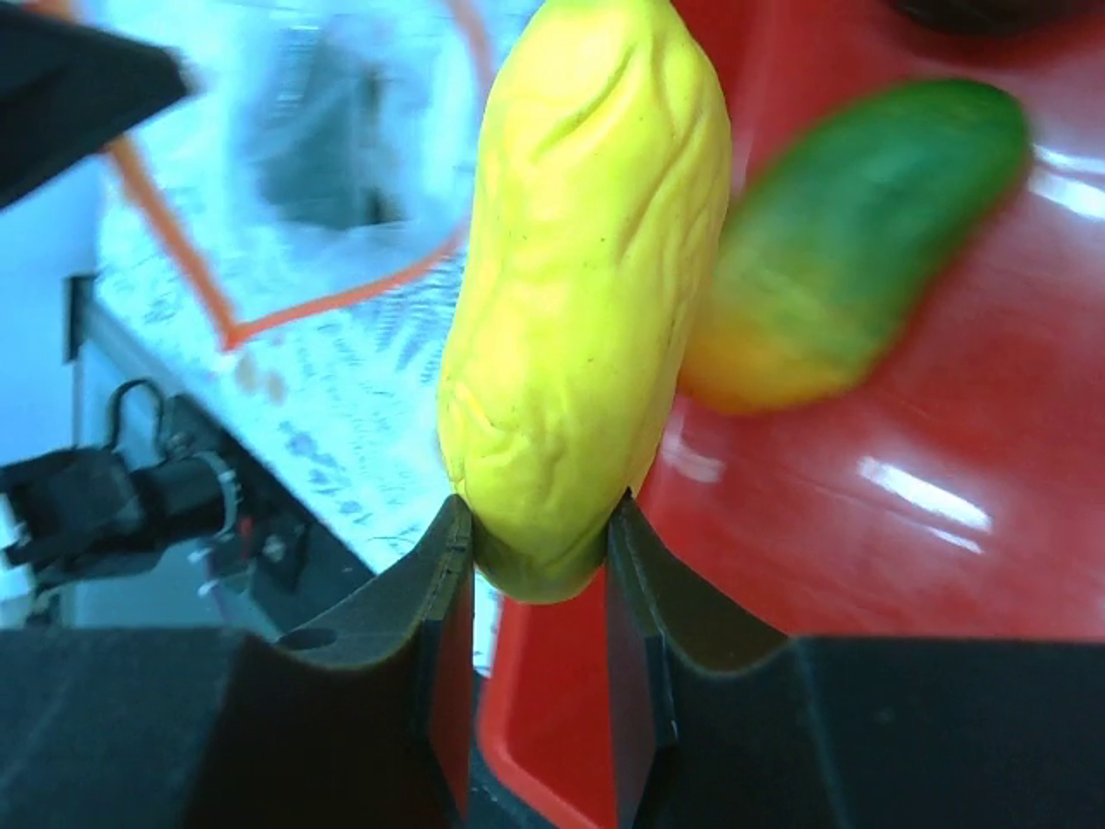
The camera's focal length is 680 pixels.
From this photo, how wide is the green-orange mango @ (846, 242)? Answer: about 5.8 cm
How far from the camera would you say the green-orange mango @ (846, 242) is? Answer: about 18.2 cm
